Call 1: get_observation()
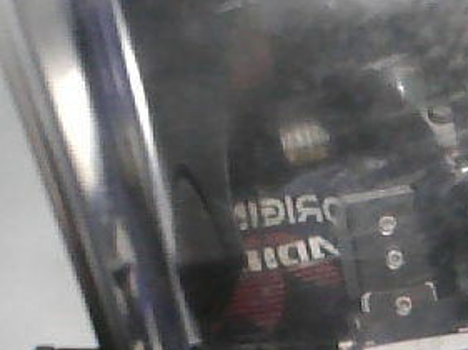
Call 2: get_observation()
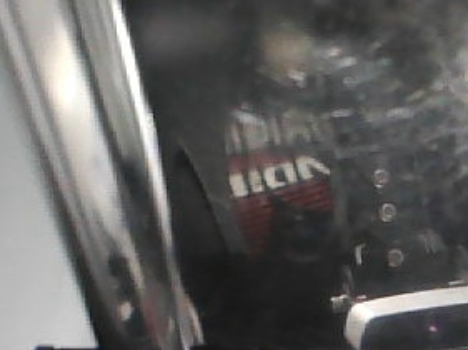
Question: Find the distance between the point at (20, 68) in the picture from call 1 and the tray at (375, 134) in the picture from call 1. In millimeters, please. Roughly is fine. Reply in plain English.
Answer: My estimate is 71 mm.

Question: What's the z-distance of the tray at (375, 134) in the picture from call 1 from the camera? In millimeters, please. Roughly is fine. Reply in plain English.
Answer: It's 156 mm away.

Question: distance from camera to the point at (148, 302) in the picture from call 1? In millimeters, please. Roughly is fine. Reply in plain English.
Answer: Somewhere near 118 mm.

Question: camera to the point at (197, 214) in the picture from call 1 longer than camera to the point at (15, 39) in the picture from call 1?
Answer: Yes.

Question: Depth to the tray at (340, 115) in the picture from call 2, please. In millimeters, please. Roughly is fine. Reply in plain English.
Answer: It's about 171 mm away.

